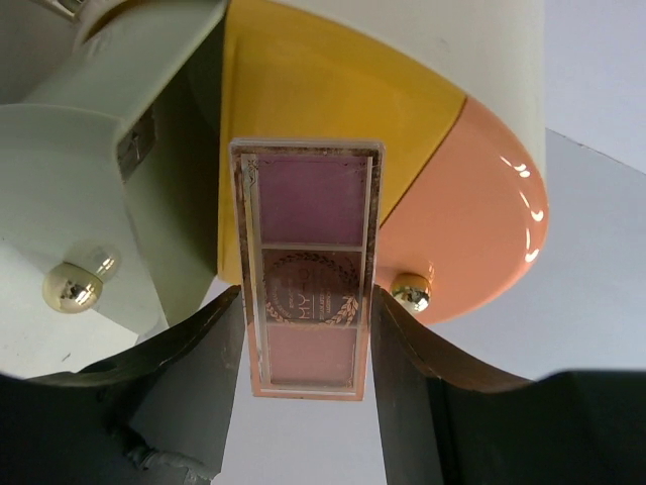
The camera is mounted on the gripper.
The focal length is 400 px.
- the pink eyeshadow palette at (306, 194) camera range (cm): 12.1
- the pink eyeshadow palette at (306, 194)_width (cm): 4.5
